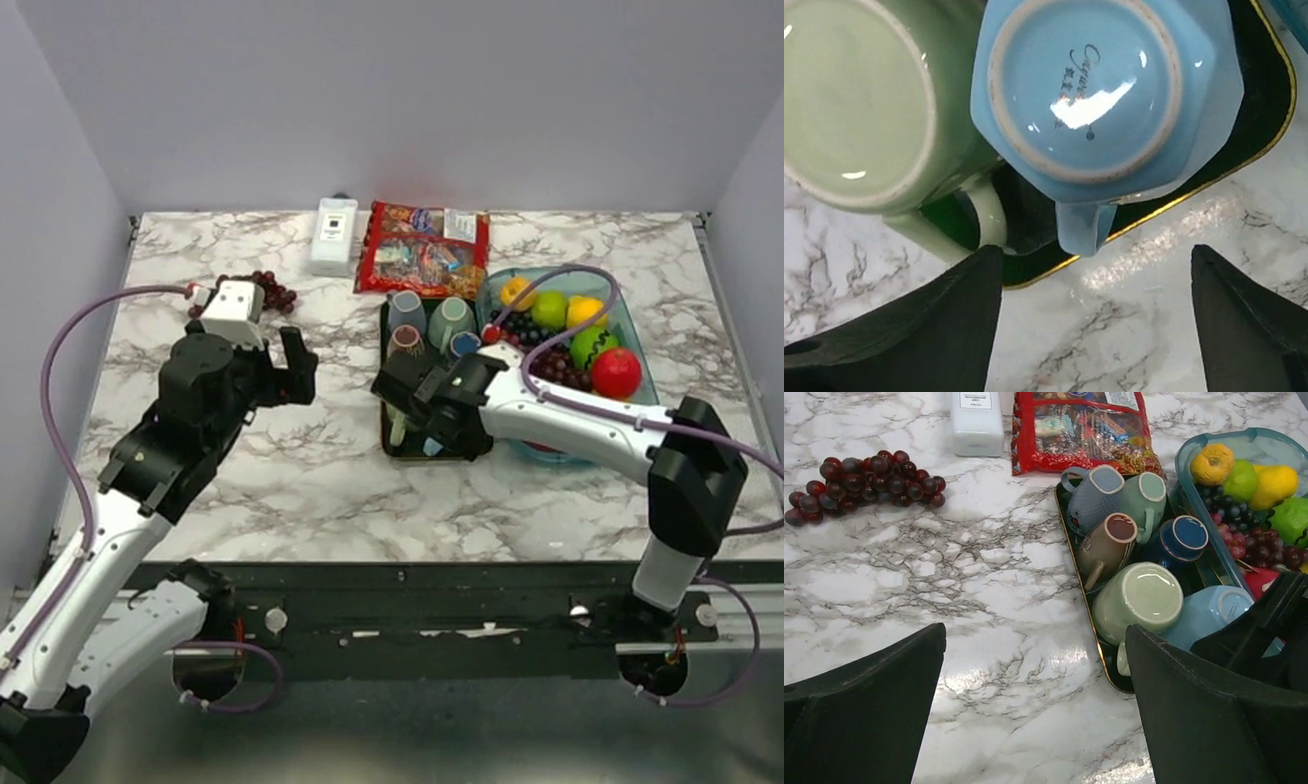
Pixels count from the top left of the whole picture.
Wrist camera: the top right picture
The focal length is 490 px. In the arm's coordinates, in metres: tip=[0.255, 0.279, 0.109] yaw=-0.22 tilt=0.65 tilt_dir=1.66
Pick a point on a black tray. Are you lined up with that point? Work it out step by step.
Black tray: at (1265, 129)
Going straight down, the gripper lands at: (1140, 196)
Gap right in the image ≈ 0.053 m
Gap up in the image ≈ 0.031 m
Image right, in the arm's axes = (cos(yaw), sin(yaw)) = (cos(-0.22), sin(-0.22)) = (0.976, -0.218)
Image up, in the arm's axes = (-sin(yaw), cos(yaw)) = (0.218, 0.976)
Move = gap right × image right + gap up × image up = 0.053 × (0.976, -0.218) + 0.031 × (0.218, 0.976) = (0.058, 0.019) m
Target = tip + move = (0.255, 0.279) + (0.058, 0.019) = (0.313, 0.298) m
Length of the move = √(0.058² + 0.019²) = 0.061 m
Lined up (within 0.02 m)? 0.061 ≥ 0.02, so no
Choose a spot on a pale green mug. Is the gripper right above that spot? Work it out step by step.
Pale green mug: at (840, 100)
Going straight down, the gripper lands at: (1140, 196)
Gap right in the image ≈ -0.082 m
Gap up in the image ≈ 0.048 m
Image right, in the arm's axes = (cos(yaw), sin(yaw)) = (cos(-0.22), sin(-0.22)) = (0.976, -0.218)
Image up, in the arm's axes = (-sin(yaw), cos(yaw)) = (0.218, 0.976)
Move = gap right × image right + gap up × image up = -0.082 × (0.976, -0.218) + 0.048 × (0.218, 0.976) = (-0.070, 0.065) m
Target = tip + move = (0.255, 0.279) + (-0.070, 0.065) = (0.185, 0.344) m
Length of the move = √((-0.070)² + 0.065²) = 0.096 m
Lined up (within 0.02 m)? 0.096 ≥ 0.02, so no
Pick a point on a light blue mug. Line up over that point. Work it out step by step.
Light blue mug: at (1094, 69)
Going straight down, the gripper lands at: (1140, 196)
Gap right in the image ≈ 0.006 m (measured parallel to the ground, though from here the point appears left of the landing spot)
Gap up in the image ≈ 0.057 m
Image right, in the arm's axes = (cos(yaw), sin(yaw)) = (cos(-0.22), sin(-0.22)) = (0.976, -0.218)
Image up, in the arm's axes = (-sin(yaw), cos(yaw)) = (0.218, 0.976)
Move = gap right × image right + gap up × image up = 0.006 × (0.976, -0.218) + 0.057 × (0.218, 0.976) = (0.018, 0.054) m
Target = tip + move = (0.255, 0.279) + (0.018, 0.054) = (0.273, 0.333) m
Length of the move = √(0.018² + 0.054²) = 0.057 m
Lined up before moving (within 0.02 m)? 0.057 ≥ 0.02, so no
